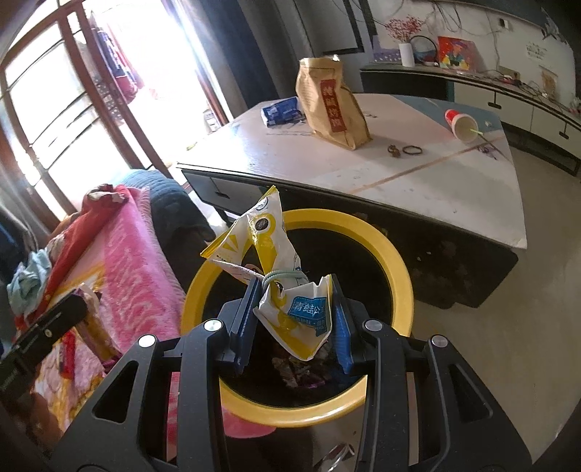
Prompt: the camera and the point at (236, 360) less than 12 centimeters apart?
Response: yes

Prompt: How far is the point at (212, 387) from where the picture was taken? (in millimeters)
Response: 51 millimeters

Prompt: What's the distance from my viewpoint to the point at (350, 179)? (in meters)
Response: 0.467 meters

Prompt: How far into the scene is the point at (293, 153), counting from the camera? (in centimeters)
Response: 62.6 centimeters

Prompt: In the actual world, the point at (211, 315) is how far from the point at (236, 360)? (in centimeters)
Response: 24.3 centimeters

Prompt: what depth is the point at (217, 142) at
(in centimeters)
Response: 96.5 centimeters

